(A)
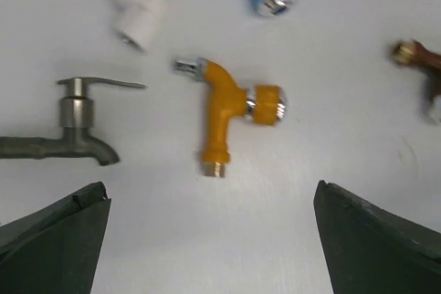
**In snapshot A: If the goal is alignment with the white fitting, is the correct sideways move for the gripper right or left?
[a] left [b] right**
[a] left

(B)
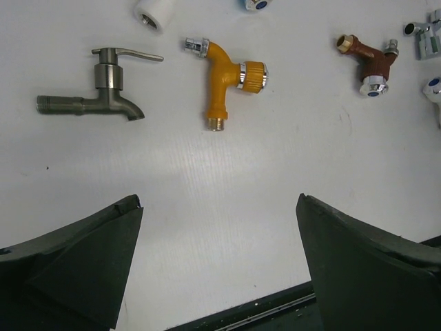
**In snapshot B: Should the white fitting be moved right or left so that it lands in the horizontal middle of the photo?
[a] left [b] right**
[b] right

